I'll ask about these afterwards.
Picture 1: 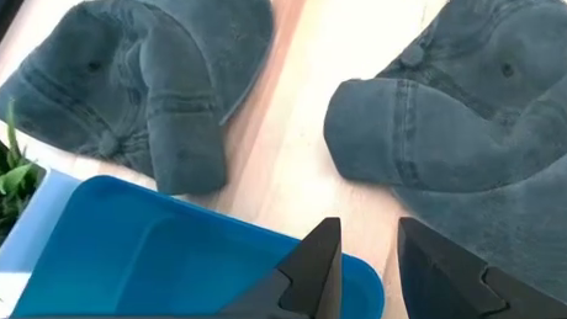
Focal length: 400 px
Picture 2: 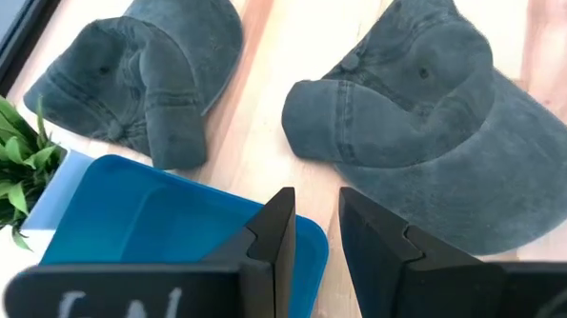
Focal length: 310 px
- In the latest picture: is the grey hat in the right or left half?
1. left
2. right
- 2. right
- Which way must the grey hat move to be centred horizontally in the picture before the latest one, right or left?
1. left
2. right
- 1. left
